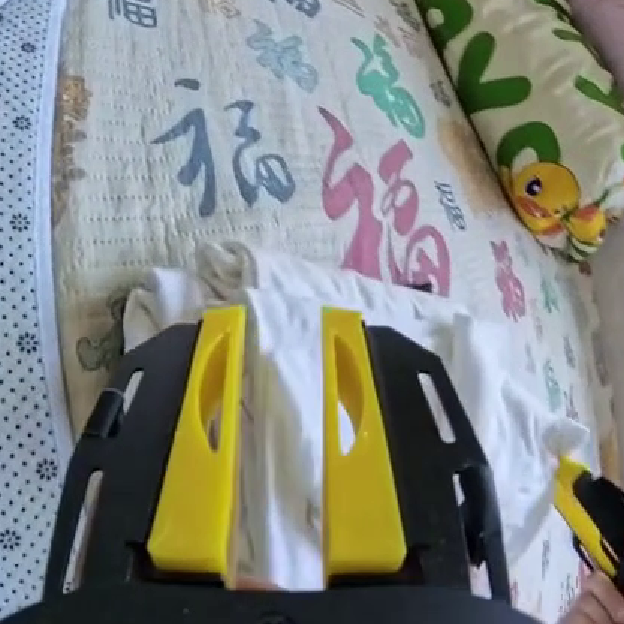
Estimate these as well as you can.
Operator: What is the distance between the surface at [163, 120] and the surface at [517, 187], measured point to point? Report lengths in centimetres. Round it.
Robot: 52
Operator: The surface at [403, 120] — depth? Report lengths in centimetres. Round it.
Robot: 42
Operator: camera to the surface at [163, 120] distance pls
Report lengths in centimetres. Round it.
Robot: 22
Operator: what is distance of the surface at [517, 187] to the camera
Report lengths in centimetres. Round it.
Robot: 56
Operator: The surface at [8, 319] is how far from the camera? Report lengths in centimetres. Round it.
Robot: 15
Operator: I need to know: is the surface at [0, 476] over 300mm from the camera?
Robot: nope
